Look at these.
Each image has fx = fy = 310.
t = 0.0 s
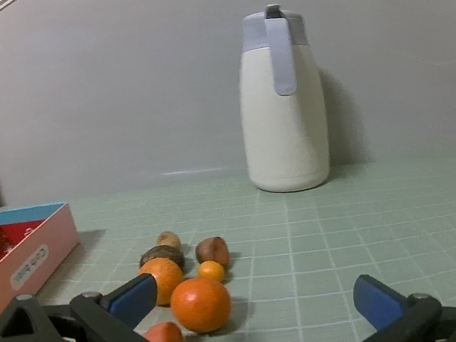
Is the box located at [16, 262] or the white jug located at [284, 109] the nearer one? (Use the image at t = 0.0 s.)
The box.
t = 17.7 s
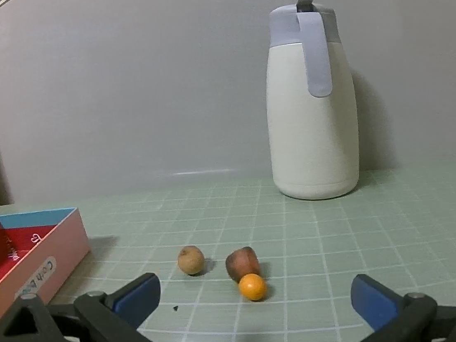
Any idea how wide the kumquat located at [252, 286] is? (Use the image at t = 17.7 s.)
Roughly 1.0 inches.
